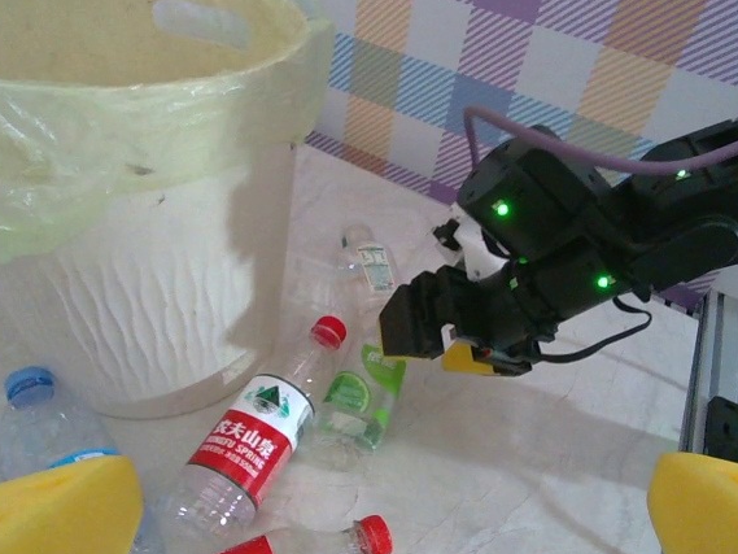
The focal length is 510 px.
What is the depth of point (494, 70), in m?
0.70
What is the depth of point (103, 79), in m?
0.44
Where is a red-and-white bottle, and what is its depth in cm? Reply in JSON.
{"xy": [217, 496], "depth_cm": 35.2}
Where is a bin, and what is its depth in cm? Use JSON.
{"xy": [151, 103], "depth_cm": 24.4}
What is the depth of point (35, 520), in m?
0.07
